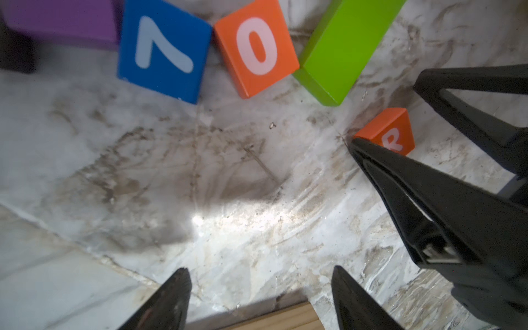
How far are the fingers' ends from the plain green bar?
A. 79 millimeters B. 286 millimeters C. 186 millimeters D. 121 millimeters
D
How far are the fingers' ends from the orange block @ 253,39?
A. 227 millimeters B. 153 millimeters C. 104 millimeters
C
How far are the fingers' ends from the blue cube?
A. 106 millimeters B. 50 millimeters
A
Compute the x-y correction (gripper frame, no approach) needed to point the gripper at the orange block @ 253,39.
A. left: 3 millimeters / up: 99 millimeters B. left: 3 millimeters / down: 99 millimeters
A
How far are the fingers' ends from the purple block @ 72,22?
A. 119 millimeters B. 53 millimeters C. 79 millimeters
A
